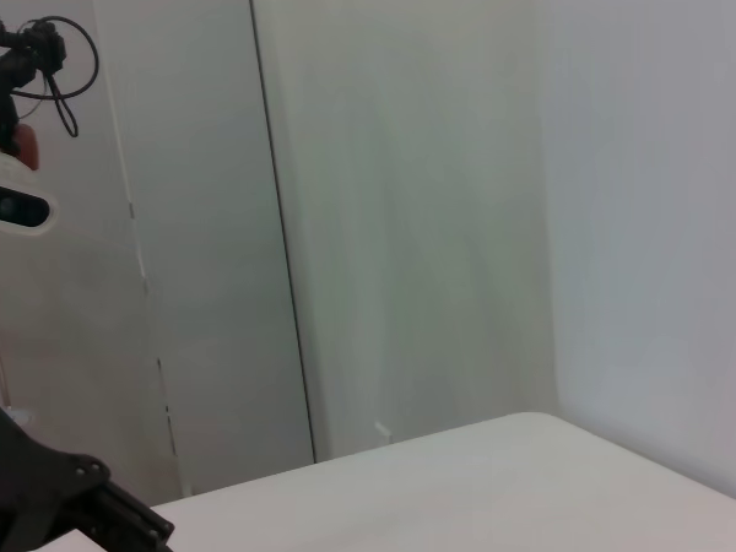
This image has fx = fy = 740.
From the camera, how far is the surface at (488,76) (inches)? 40.2 inches.
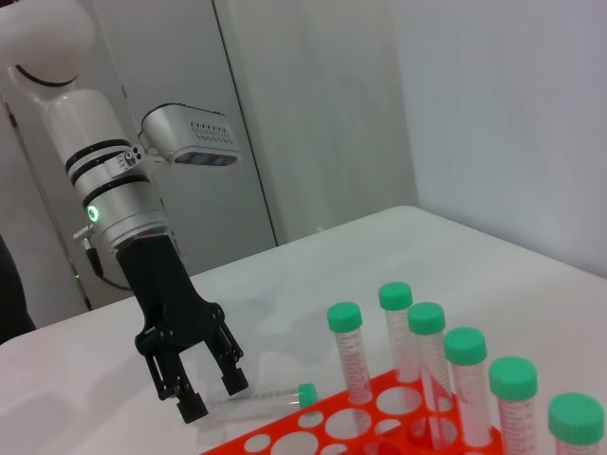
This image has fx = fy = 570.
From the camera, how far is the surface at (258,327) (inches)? 24.7 inches.
